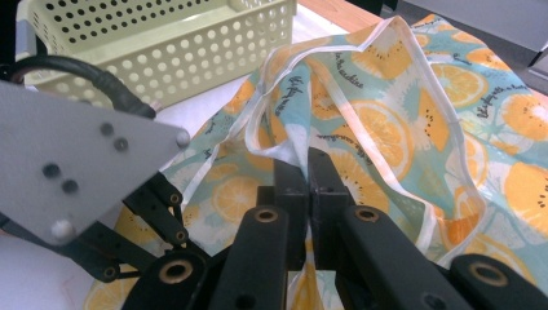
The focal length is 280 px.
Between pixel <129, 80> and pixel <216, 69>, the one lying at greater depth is pixel <216, 69>.
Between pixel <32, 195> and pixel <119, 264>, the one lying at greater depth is pixel <119, 264>.
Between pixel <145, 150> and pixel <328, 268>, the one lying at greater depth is pixel <145, 150>.
